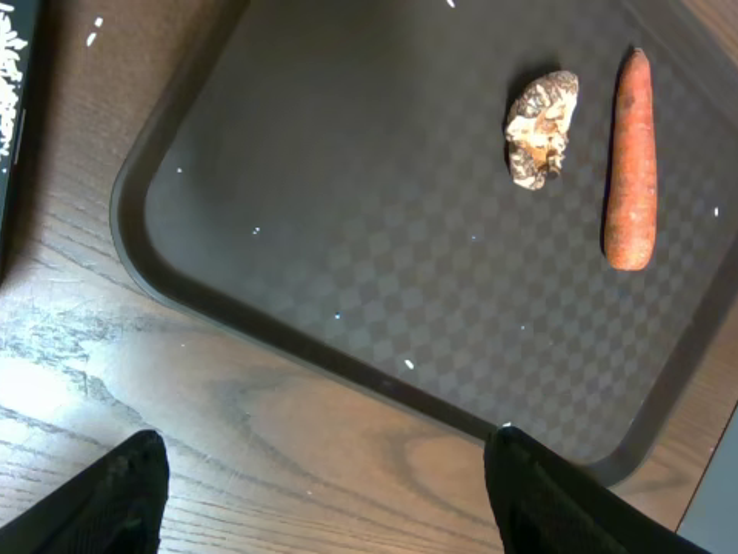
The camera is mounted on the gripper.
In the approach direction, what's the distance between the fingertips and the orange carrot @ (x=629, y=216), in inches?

Roughly 9.0 inches

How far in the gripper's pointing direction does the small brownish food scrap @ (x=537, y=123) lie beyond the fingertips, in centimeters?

Roughly 21.9 centimeters

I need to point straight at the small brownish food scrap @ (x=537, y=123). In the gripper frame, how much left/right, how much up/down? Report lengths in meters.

Right: 0.117 meters / up: 0.027 meters

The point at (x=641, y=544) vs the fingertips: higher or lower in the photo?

Lower

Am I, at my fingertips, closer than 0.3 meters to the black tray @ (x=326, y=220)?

Yes

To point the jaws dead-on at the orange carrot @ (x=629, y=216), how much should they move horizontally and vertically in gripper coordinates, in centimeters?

Right: 19.1 centimeters / down: 3.1 centimeters

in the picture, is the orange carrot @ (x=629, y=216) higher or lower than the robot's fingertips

Higher

